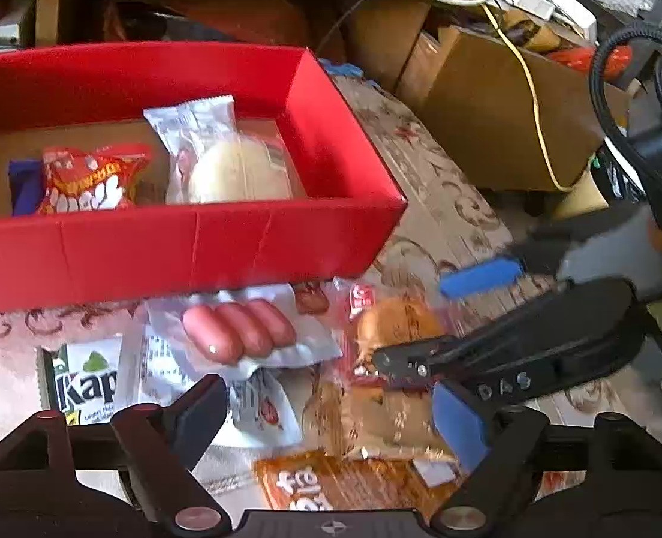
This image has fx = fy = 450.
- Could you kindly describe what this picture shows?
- The picture shows assorted packaged foods, some inside an open red box and others in front of it on a floral-patterned surface, with black grippers bearing blue pads nearby and cardboard boxes in the background.
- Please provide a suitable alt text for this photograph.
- An open red box containing a few packets stands on a patterned cloth beside more packaged food, with black grippers in the foreground and at the right.
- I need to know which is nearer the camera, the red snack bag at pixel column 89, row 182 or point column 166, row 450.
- point column 166, row 450
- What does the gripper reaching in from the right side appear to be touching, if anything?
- One of its fingers appears to be touching a clear packet that contains a round, golden-brown bun-like item.
